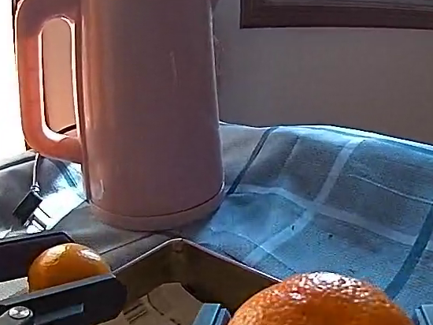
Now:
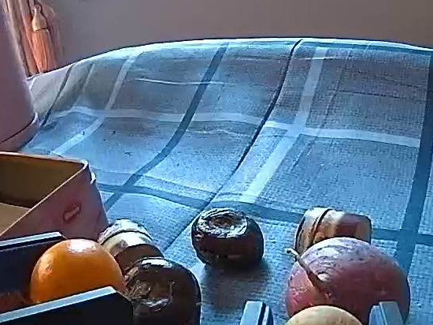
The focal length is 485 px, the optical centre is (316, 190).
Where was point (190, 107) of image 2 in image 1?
[422, 231]
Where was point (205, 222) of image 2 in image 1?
out of view
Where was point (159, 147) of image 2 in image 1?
[390, 274]
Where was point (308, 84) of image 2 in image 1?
out of view
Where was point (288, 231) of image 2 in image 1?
out of view
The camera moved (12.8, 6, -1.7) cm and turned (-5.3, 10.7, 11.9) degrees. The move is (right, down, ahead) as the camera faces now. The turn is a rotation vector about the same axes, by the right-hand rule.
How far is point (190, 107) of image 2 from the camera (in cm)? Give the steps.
Match in image 1: (422, 231)
Lens distortion: too large to triangulate
Depth ≈ 41.9 cm
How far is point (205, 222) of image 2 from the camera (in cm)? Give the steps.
Match in image 1: out of view, so can't triangulate
Depth ≈ 25.4 cm
